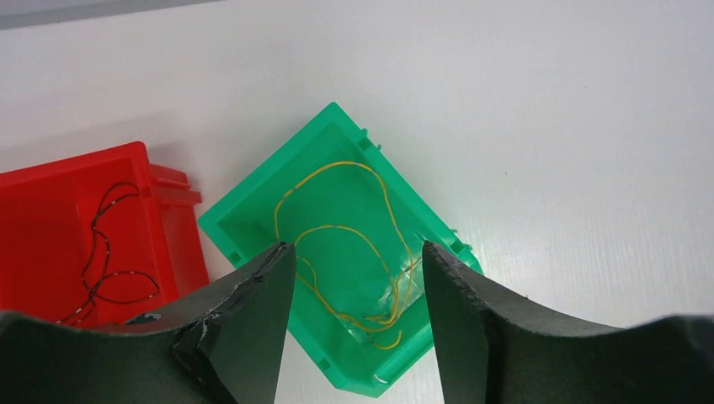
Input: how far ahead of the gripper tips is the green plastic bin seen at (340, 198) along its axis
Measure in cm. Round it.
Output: 12 cm
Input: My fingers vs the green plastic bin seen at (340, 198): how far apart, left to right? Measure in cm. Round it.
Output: Left 2 cm
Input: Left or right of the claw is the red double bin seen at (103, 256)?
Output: Left
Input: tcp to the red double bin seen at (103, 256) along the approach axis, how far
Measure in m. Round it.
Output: 0.08 m
